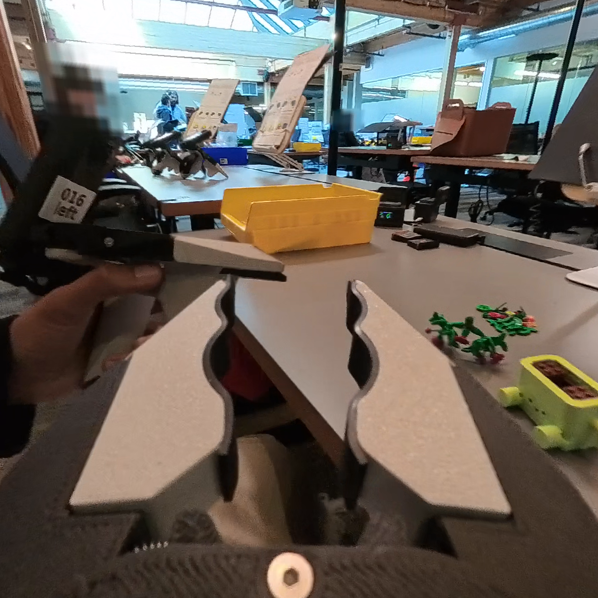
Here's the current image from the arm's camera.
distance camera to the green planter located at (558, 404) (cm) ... 28
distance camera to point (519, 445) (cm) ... 7
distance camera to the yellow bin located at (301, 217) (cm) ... 74
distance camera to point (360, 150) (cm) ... 313
